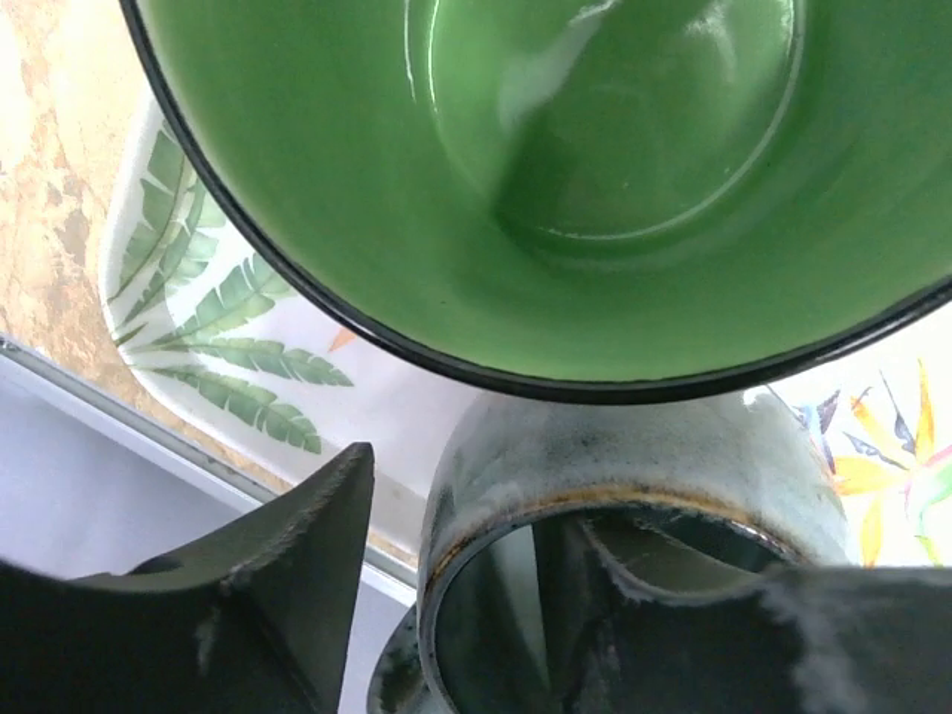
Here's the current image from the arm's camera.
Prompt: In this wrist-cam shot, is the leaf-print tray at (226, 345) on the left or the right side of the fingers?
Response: left

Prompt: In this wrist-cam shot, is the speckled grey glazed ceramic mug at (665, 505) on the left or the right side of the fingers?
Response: right

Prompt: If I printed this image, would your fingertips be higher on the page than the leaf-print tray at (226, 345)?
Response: no

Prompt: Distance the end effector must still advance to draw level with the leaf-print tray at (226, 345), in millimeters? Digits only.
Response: 58

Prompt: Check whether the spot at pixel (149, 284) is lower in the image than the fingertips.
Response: no

